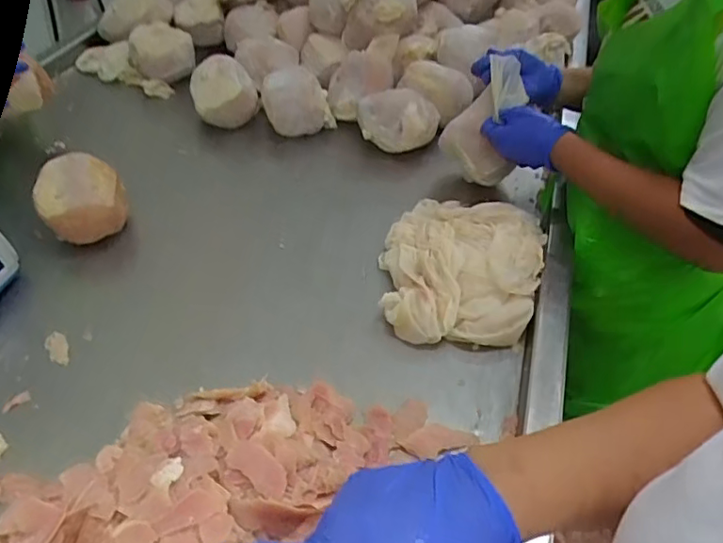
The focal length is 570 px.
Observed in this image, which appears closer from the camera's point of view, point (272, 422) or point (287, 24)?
point (272, 422)

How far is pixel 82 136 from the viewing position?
1096 millimetres

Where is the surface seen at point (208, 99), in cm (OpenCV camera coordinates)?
(-28.6, -32.1, 107.1)

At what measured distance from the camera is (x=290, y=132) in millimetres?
1098

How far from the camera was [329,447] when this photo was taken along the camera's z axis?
0.588 meters

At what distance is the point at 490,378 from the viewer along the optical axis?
0.670 metres

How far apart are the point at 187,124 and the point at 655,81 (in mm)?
835

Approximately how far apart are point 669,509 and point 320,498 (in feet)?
1.155

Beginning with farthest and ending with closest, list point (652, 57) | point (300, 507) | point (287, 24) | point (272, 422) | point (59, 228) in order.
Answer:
point (287, 24) → point (59, 228) → point (652, 57) → point (272, 422) → point (300, 507)

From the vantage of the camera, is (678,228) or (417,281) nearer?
(678,228)

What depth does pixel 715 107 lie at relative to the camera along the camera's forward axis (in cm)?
55.8

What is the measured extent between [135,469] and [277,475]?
143 millimetres

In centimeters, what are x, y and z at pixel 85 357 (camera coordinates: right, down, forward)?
(-34.3, 10.7, 71.3)

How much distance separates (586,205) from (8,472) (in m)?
0.736

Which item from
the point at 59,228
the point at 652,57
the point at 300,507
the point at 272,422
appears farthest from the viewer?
the point at 59,228

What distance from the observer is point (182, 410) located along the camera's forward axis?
637mm

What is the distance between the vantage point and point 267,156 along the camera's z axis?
1.048 m

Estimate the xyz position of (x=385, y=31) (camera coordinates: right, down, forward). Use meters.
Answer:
(0.048, -0.483, 1.157)

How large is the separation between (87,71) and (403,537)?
124.1 cm

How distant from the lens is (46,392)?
0.671 meters

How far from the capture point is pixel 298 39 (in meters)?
1.271

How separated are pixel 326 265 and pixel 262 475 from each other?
1.307 feet

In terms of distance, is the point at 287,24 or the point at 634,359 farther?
the point at 287,24
